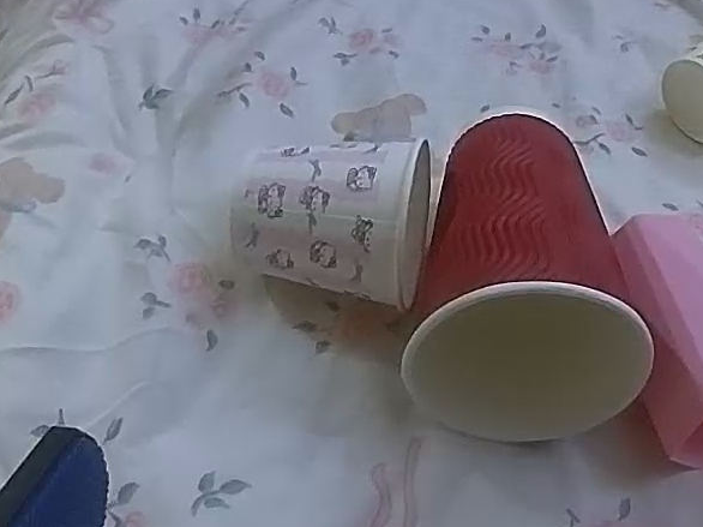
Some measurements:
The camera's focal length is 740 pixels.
<question>In image pixels, stepping by dx = x of the red cup seen at x=518, y=274 minus x of the printed cup seen at x=334, y=225 moves you which way, right or left?</question>
<answer>right</answer>
<question>To move the view from the red cup seen at x=518, y=274 over to the printed cup seen at x=334, y=225, should the camera pan right or left?</question>
<answer>left</answer>
<question>If you faced the camera, which of your ears, left or right, would be farther from the pink cup seen at x=700, y=345?</question>
<answer>right</answer>
